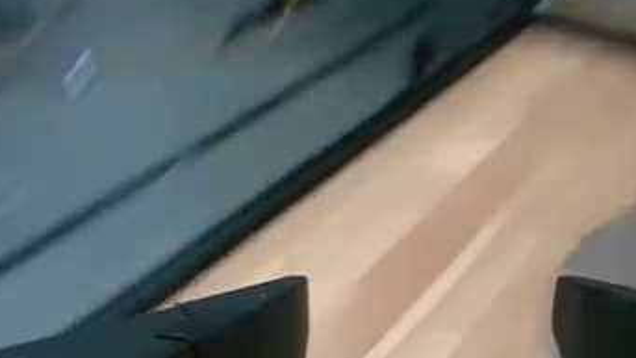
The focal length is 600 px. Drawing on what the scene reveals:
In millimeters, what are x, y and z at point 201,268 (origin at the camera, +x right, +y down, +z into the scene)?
(-95, 74, 508)

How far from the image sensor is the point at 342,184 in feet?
2.00

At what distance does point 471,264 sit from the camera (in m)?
0.50

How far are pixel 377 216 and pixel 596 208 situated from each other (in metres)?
0.21

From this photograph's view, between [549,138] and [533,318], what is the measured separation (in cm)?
29.0

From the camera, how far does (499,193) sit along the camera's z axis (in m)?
0.58

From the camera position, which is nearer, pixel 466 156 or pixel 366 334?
pixel 366 334

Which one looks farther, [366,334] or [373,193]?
[373,193]

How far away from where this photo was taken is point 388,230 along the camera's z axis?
54.3 cm

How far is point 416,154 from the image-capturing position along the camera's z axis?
65.4 centimetres

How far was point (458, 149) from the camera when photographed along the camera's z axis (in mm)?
657

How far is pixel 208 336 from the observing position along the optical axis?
2.61 inches

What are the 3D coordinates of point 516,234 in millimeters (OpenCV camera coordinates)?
(180, 50, 528)

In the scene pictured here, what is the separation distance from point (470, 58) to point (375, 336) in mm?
516

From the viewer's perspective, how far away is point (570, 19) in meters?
0.91

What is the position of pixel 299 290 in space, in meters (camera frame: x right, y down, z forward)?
(-0.003, 0.020, 0.105)

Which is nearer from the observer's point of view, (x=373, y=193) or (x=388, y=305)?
(x=388, y=305)

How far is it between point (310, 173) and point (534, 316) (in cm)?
26.2

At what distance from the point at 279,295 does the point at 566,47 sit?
898 mm

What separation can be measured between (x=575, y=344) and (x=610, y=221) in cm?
49.1

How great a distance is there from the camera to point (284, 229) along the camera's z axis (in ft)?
1.81
